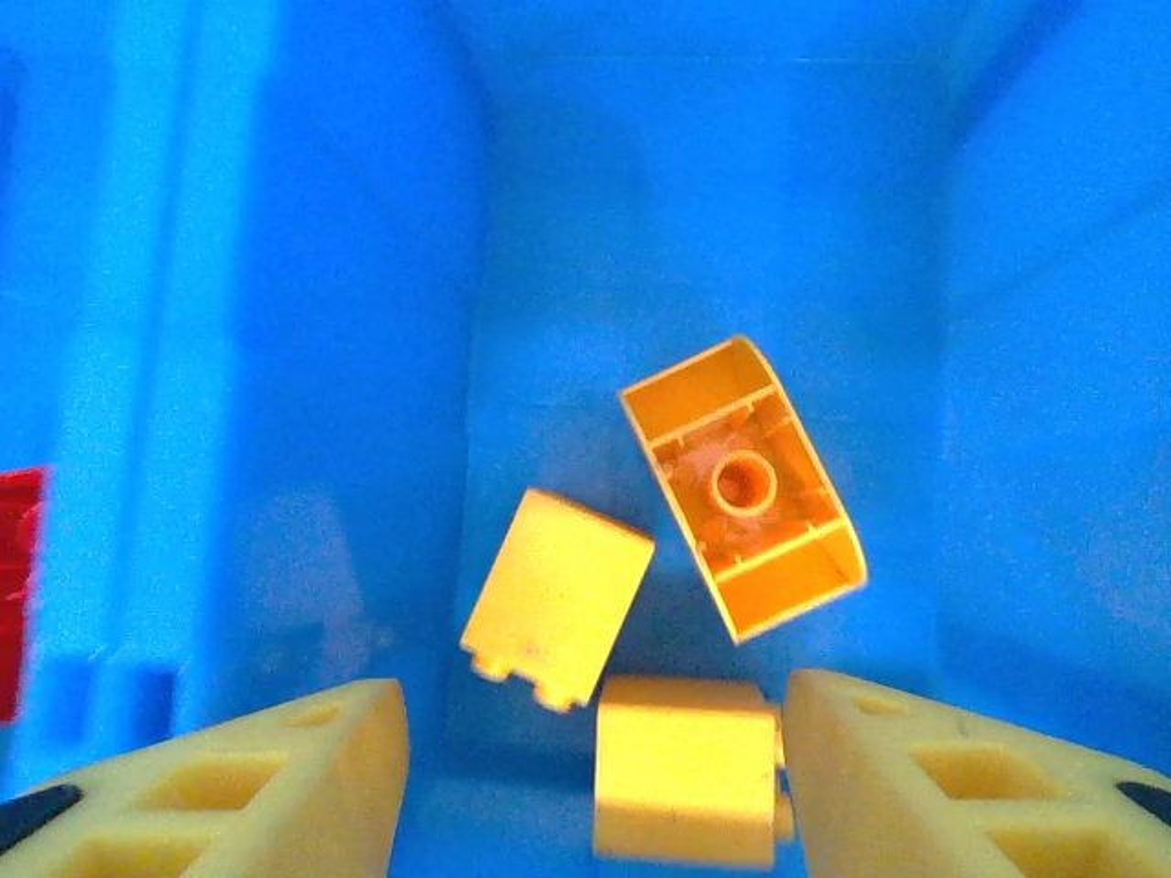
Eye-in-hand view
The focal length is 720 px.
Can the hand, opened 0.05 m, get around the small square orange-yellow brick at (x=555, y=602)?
Yes.
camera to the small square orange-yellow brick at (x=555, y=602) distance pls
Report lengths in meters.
0.157 m.
